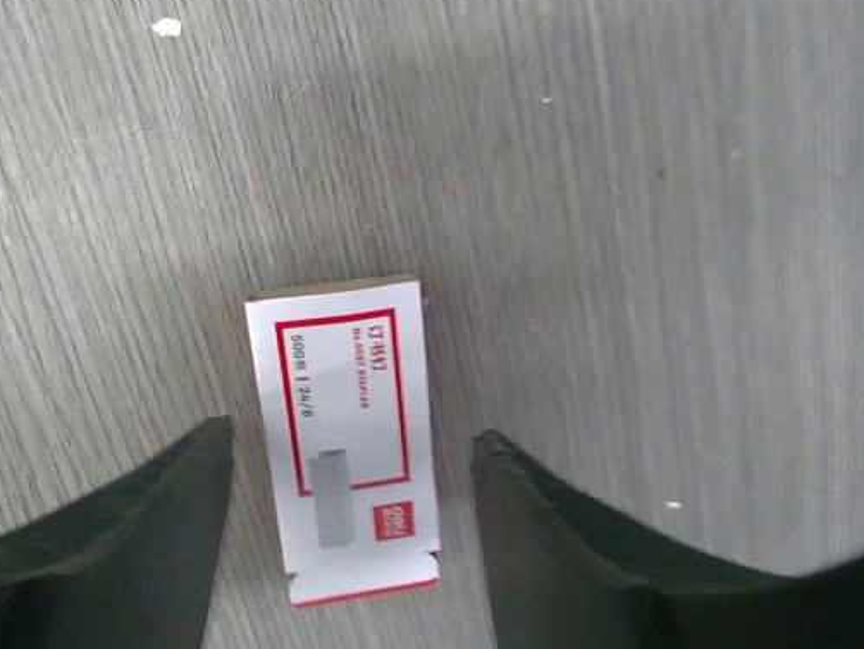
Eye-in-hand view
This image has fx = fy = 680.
What forward distance along the approach axis separates the fingertips from the white-and-red box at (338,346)? -> 1.5cm
